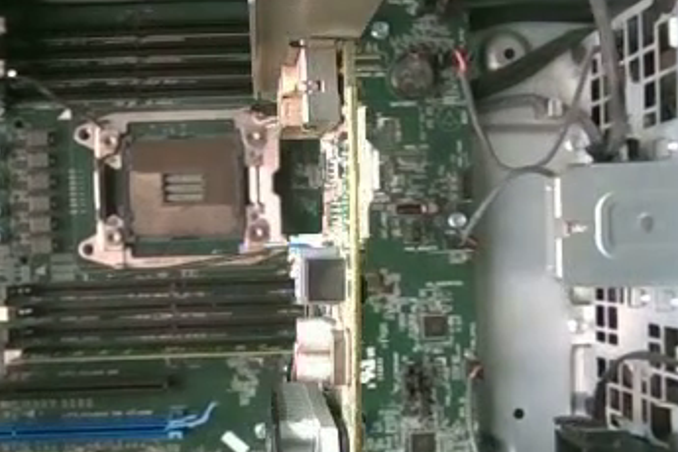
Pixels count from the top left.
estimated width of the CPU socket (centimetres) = 8.7
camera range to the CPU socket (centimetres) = 38.0
